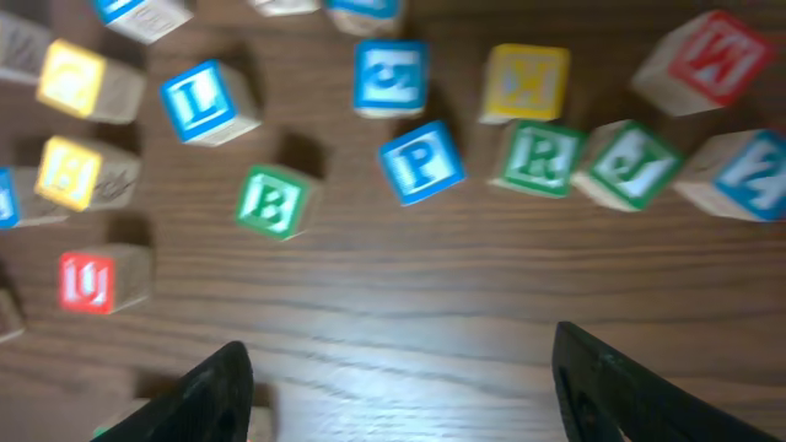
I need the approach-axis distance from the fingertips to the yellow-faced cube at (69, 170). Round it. Roughly 12 centimeters ahead of the tips.
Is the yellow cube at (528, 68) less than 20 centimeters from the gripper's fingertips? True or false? True
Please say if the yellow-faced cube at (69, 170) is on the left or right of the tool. The answer is left.
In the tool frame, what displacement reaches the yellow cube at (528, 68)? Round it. Go 6 centimeters to the right, 6 centimeters up and 11 centimeters forward.
